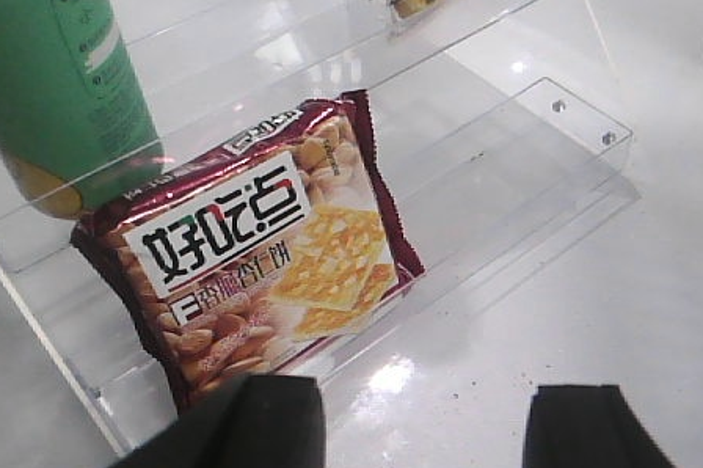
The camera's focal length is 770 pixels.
If the image were rotated 90 degrees clockwise, would the green bottle at 27,36 be below or above the maroon cracker packet at 261,253?
Answer: above
Placing cropped thumbnails of the maroon cracker packet at 261,253 and the green bottle at 27,36 side by side in their original left-to-right order, which would be at the left end, the green bottle at 27,36 or the maroon cracker packet at 261,253?
Answer: the green bottle
In pixel coordinates where y counts downward from the top row, which of the green bottle at 27,36 or the maroon cracker packet at 261,253 has the larger y value?
Answer: the maroon cracker packet
